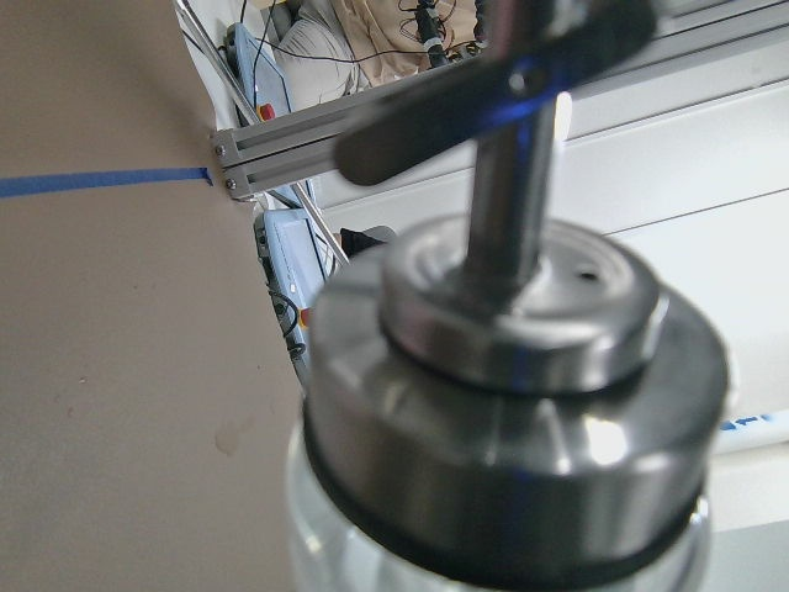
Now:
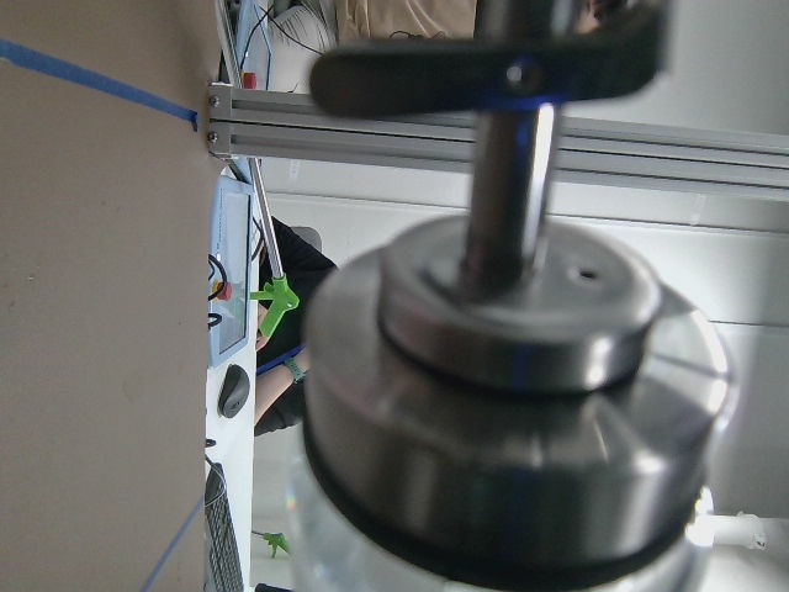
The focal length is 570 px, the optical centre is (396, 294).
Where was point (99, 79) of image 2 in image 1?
[90, 177]
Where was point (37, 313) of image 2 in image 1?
[100, 409]
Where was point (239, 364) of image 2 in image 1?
hidden
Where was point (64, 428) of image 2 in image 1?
[165, 502]
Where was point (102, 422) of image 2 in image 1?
[204, 483]
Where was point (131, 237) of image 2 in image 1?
[176, 307]
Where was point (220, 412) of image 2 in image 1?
hidden
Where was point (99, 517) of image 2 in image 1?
[230, 569]
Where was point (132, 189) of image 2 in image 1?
[162, 263]
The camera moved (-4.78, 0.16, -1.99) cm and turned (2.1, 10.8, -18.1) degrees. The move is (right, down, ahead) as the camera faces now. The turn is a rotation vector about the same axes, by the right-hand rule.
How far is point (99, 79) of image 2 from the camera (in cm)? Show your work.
In image 1: (90, 177)
Lens distortion: small
With the camera's turn undone = (90, 177) rotated by (-2.1, -10.8, 18.1) degrees = (-2, 68)
Parallax in x = -2 - 99 = -101 px
Pixels from centre = -2 - 396 = -398 px
Depth = (focal length × move right - pixels from centre × move ahead) / parallax = (570 × (-4.78) - (-398) × (-1.99)) / (-101) = (-2724.6 - 792.02) / (-101) = -3516.62 / (-101) = 34.8 cm
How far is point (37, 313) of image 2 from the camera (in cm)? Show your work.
In image 1: (100, 409)
Lens distortion: small
With the camera's turn undone = (100, 409) rotated by (-2.1, -10.8, 18.1) degrees = (-83, 317)
Parallax in x = -83 - 37 = -120 px
Pixels from centre = -83 - 396 = -479 px
Depth = (focal length × move right - pixels from centre × move ahead) / parallax = (570 × (-4.78) - (-479) × (-1.99)) / (-120) = (-2724.6 - 953.21) / (-120) = -3677.81 / (-120) = 30.6 cm
